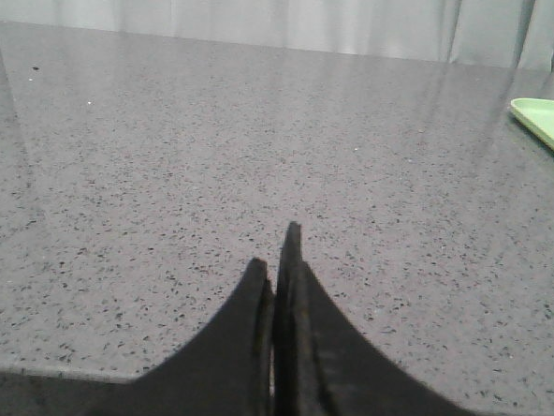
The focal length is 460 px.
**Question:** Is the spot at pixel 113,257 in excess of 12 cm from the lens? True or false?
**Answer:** True

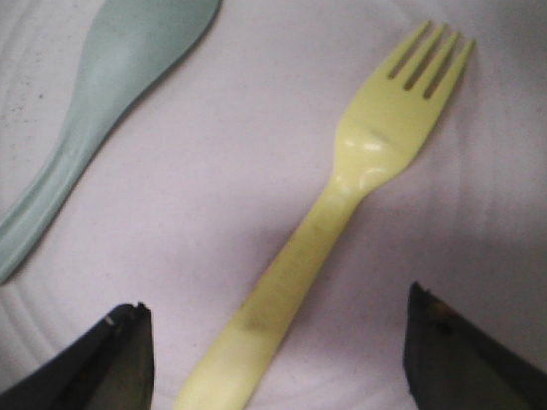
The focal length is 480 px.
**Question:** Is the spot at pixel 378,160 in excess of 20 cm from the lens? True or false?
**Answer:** False

